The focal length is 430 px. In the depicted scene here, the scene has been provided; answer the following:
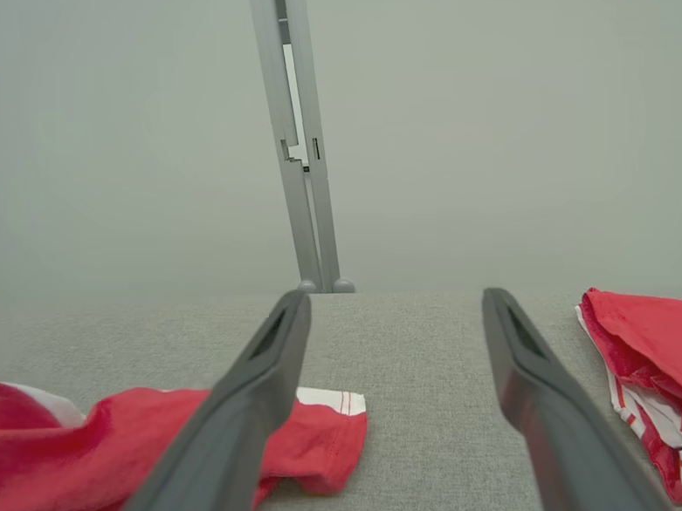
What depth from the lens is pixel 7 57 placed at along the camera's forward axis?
0.78 metres

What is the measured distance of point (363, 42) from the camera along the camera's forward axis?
66.6cm

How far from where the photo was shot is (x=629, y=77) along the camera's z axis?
0.61 m

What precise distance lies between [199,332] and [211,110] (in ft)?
1.49

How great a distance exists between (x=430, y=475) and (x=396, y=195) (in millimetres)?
555

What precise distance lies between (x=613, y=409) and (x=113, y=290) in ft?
3.08

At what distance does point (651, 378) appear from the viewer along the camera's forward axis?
0.26 m

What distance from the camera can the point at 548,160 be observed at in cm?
67.8

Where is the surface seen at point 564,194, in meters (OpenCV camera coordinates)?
(0.374, -0.102, 0.694)

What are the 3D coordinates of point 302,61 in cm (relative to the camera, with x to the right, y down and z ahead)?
(-5.9, -30.7, 69.5)

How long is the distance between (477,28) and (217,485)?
2.327 feet

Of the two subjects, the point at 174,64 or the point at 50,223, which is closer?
the point at 174,64

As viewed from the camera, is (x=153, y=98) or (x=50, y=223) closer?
(x=153, y=98)

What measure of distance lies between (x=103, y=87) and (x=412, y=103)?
1.726 ft

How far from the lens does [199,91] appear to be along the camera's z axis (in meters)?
0.74

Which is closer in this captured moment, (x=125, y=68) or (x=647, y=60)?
(x=647, y=60)

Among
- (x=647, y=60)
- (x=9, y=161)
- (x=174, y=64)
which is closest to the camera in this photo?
(x=647, y=60)

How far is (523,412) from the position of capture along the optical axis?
0.08 metres

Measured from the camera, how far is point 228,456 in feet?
0.22

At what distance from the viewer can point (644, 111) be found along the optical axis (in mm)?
622

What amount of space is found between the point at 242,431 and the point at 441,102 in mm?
685

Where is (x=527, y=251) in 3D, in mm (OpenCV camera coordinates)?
(332, -7, 744)

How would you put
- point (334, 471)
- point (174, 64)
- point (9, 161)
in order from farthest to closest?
1. point (9, 161)
2. point (174, 64)
3. point (334, 471)
